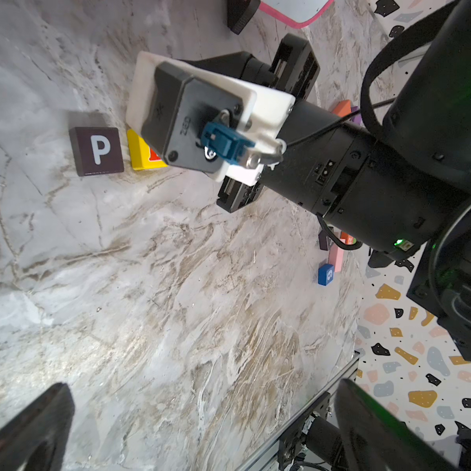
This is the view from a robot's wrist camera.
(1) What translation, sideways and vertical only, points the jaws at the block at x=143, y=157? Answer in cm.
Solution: left 4.6 cm / up 5.2 cm
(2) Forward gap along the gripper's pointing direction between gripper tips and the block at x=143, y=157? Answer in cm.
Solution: 14.7 cm
